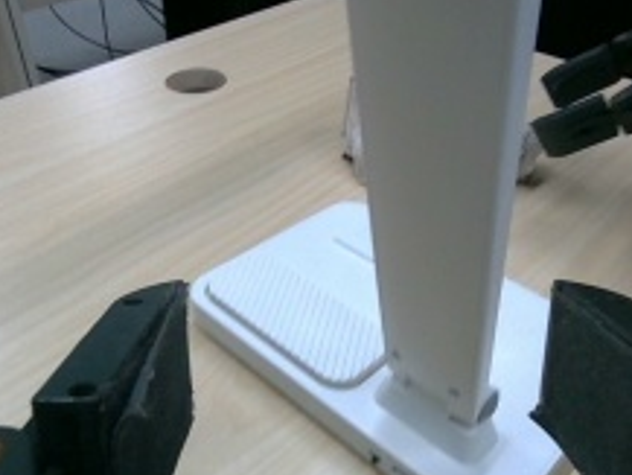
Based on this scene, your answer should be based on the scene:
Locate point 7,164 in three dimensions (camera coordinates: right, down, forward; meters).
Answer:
(-0.200, -0.047, 0.413)

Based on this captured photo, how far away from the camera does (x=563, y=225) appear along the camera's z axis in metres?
0.368

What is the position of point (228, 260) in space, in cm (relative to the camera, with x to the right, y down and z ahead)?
(-4.7, 1.3, 33.8)

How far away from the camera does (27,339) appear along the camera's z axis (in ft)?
0.949

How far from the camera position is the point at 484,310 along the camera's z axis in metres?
0.167

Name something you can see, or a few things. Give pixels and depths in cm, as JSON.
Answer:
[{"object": "lamp stem", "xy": [441, 150], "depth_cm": 13.7}]

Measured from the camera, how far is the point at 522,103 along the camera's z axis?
127mm

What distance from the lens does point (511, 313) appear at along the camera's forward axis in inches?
11.32

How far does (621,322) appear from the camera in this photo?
0.086 metres

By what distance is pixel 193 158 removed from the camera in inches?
16.69

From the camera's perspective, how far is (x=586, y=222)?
14.64 inches

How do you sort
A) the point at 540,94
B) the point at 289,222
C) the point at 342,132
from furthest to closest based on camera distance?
1. the point at 540,94
2. the point at 342,132
3. the point at 289,222

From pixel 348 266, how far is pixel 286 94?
23.5 cm

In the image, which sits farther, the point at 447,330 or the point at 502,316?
the point at 502,316

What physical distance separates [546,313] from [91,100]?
0.370 m

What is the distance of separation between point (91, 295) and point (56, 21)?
224.1 centimetres

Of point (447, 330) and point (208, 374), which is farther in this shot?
point (208, 374)
